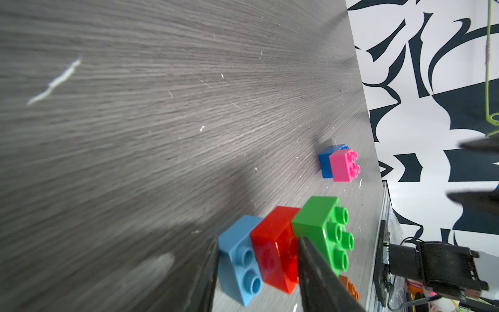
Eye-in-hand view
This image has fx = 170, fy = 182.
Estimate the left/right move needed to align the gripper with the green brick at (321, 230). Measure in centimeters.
Right 3.2 cm.
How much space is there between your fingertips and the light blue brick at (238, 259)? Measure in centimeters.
Around 1.5 cm.
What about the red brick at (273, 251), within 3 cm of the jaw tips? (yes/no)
Yes.
